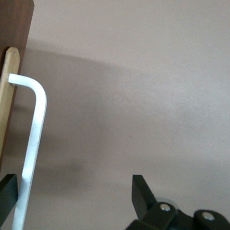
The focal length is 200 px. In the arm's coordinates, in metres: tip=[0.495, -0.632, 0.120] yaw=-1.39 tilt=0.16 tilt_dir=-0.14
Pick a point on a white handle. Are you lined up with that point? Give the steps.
White handle: at (33, 139)
Going straight down, the gripper lands at: (76, 158)
Gap right in the image ≈ -0.029 m
Gap up in the image ≈ 0.041 m
Image right, in the arm's axes = (cos(yaw), sin(yaw)) = (cos(-1.39), sin(-1.39)) = (0.180, -0.984)
Image up, in the arm's axes = (-sin(yaw), cos(yaw)) = (0.984, 0.180)
Move = gap right × image right + gap up × image up = -0.029 × (0.180, -0.984) + 0.041 × (0.984, 0.180) = (0.035, 0.036) m
Target = tip + move = (0.495, -0.632) + (0.035, 0.036) = (0.530, -0.596) m
Distance to move = √(0.035² + 0.036²) = 0.050 m
Lined up (within 0.02 m)? 0.050 ≥ 0.02, so no
